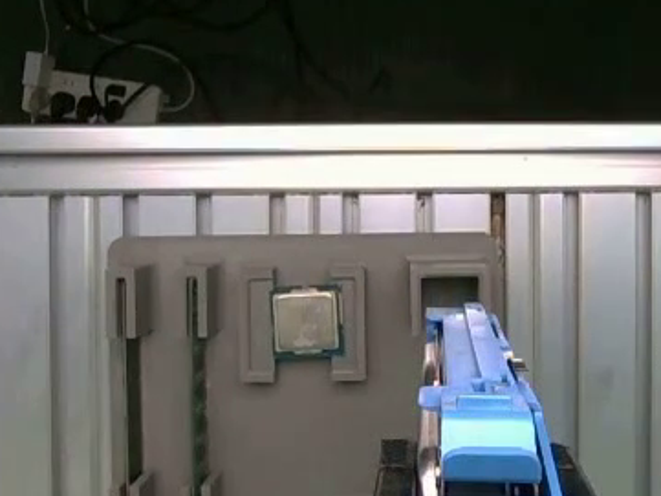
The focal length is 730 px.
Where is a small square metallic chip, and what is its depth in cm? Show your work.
Position in the image: (306, 312)
Edge pixels: (306, 288), (306, 355)
Size in the image = 355 − 288 = 67 px
True size ≈ 3.5 cm
Depth = focal length × true size / size in the image = 730 × 3.5 / 67 = 38.1 cm
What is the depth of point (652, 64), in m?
1.231
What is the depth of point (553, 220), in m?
0.395
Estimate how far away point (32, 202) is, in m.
0.389
